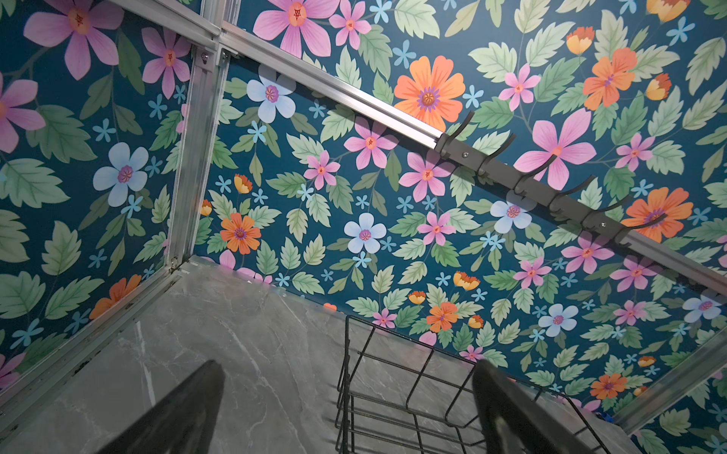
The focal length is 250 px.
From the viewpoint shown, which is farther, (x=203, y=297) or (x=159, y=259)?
(x=159, y=259)

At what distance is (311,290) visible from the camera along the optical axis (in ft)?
1.92

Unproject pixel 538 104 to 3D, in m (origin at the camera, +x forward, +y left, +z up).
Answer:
(0.422, -0.312, 0.195)

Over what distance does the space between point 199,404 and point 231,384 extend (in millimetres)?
338

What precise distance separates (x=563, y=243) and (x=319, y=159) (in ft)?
1.75

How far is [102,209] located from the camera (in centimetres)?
34.1

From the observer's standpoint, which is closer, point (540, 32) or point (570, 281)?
point (540, 32)

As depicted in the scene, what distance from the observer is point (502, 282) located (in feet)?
1.87

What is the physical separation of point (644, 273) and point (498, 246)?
32.2 cm

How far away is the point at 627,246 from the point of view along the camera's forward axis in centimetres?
48.2

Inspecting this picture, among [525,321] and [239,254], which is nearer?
[239,254]

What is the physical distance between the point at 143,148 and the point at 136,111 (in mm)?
51

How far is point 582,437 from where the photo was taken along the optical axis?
578mm

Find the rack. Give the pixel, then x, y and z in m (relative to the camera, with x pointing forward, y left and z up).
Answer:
[392, 377], at (0.485, -0.079, -0.267)

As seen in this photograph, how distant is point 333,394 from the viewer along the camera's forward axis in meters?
0.41

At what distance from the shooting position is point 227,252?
0.56 metres

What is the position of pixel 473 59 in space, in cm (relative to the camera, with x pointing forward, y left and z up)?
(40.6, -19.6, 25.3)

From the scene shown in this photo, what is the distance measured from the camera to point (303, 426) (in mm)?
349
